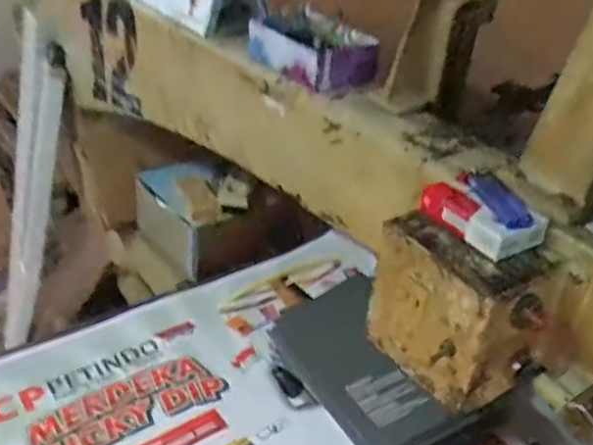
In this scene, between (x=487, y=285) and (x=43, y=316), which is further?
(x=43, y=316)

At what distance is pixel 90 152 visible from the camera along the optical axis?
1.424m

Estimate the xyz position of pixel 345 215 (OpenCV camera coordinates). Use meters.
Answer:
(0.058, -0.009, 0.766)

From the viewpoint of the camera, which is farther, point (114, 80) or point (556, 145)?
point (114, 80)

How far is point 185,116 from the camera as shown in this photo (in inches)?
40.60

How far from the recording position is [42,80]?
1.388 m

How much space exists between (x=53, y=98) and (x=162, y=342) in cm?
77.5

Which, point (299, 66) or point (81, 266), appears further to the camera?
point (81, 266)

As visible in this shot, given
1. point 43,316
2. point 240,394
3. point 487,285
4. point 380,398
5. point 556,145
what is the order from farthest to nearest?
point 43,316
point 240,394
point 380,398
point 556,145
point 487,285

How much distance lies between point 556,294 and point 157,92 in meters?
0.761

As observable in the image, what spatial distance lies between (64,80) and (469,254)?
1.113 m

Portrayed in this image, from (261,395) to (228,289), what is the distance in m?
0.265

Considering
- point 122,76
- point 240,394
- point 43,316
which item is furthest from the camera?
point 43,316

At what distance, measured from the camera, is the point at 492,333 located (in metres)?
0.490

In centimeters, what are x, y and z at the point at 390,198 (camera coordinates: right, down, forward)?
(10.0, -2.6, 69.3)

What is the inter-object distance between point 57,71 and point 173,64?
48.1 cm

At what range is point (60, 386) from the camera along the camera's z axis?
30.55 inches

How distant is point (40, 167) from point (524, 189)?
118.7cm

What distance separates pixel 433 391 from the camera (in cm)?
55.7

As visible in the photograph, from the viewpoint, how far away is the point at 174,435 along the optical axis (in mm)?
732

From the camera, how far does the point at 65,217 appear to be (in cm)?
211.7

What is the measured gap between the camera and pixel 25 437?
27.98 inches

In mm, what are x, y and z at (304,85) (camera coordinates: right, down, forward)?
(9, -161, 769)
